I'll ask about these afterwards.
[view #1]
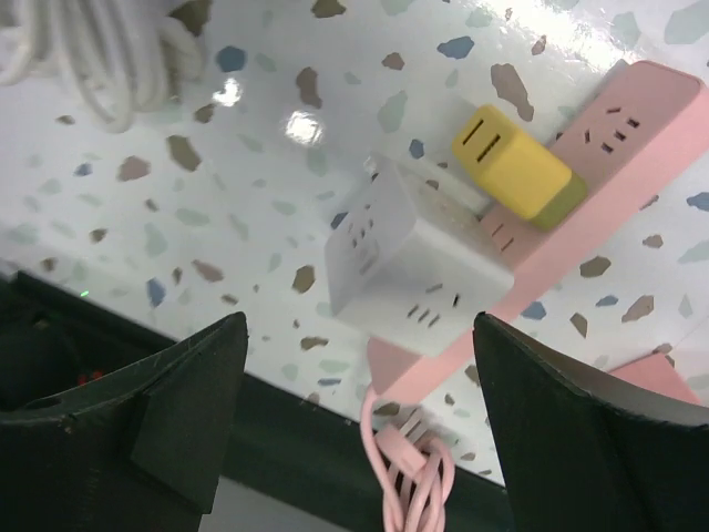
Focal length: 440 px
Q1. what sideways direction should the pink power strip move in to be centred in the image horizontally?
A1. Left

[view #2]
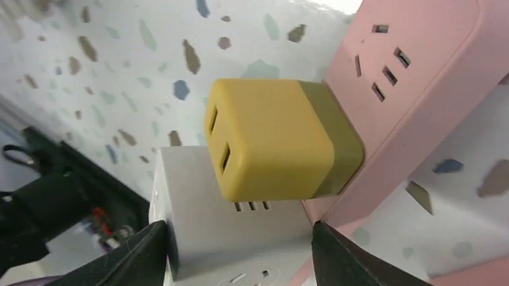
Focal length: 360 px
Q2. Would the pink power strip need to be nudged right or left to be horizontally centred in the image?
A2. Left

